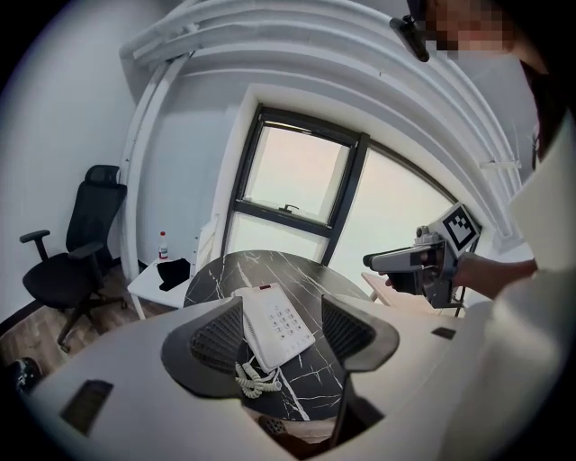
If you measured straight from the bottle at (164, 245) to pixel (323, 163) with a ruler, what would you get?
The distance is about 54.9 inches.
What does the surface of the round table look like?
Dark with white, marble-like veins.
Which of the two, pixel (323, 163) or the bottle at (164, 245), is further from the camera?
It's pixel (323, 163).
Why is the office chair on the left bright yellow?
It is black, not yellow.
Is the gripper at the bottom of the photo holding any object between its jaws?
No, its jaws are open and do not appear to be gripping anything.
